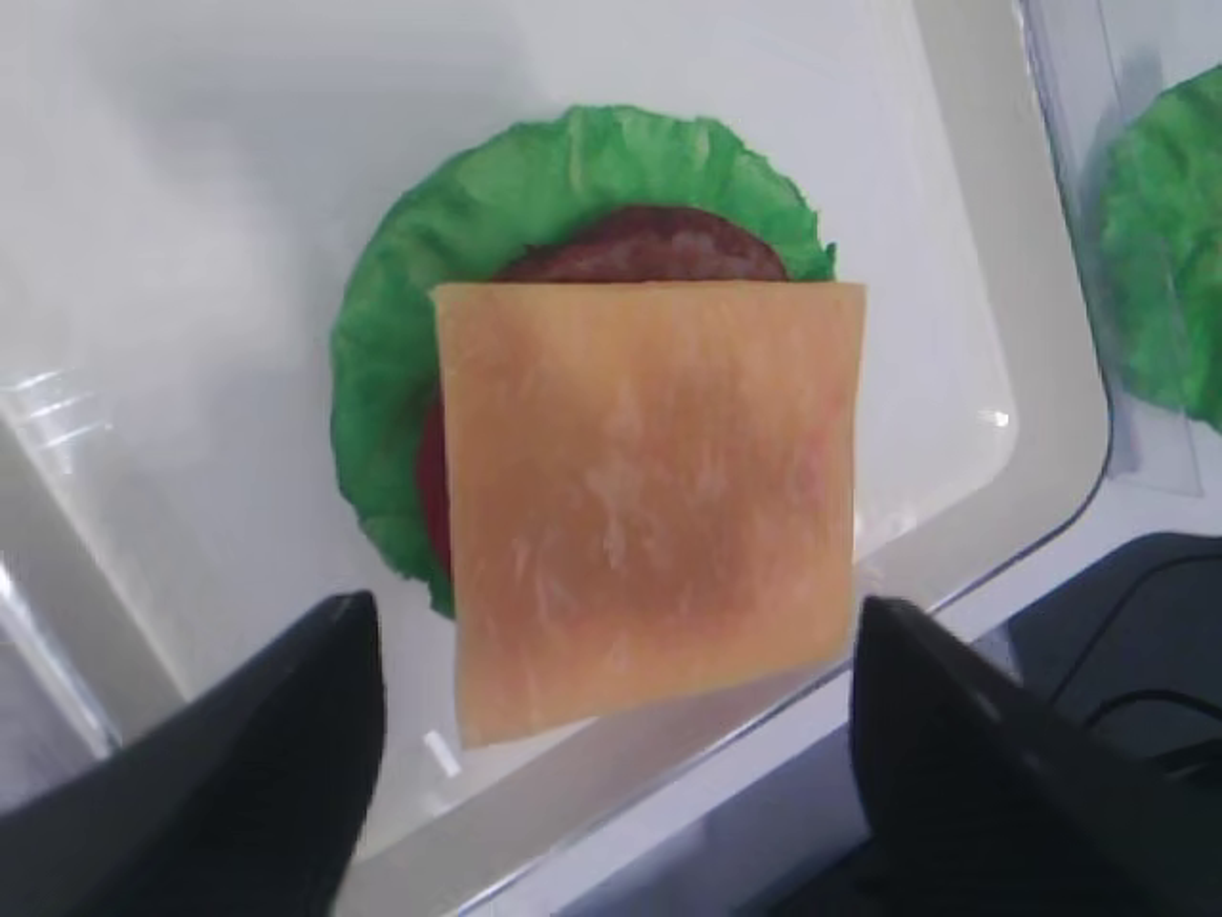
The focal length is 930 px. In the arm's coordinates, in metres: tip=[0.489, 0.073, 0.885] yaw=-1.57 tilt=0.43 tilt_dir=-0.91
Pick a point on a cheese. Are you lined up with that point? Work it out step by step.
Cheese: pixel (652, 434)
Where the gripper would land: (516, 539)
Gap right in the image ≈ 0.027 m
Gap up in the image ≈ 0.018 m
Image right, in the arm's axes = (cos(yaw), sin(yaw)) = (cos(-1.57), sin(-1.57)) = (0.001, -1.000)
Image up, in the arm's axes = (-sin(yaw), cos(yaw)) = (1.000, 0.001)
Move = gap right · image right + gap up · image up = 0.027 · (0.001, -1.000) + 0.018 · (1.000, 0.001) = (0.018, -0.027) m
Goal = tip + move = (0.489, 0.073) + (0.018, -0.027) = (0.507, 0.046) m
Length of the move = √(0.018² + (-0.027)²) = 0.032 m
Lined up (within 0.02 m)? 0.032 ≥ 0.02, so no
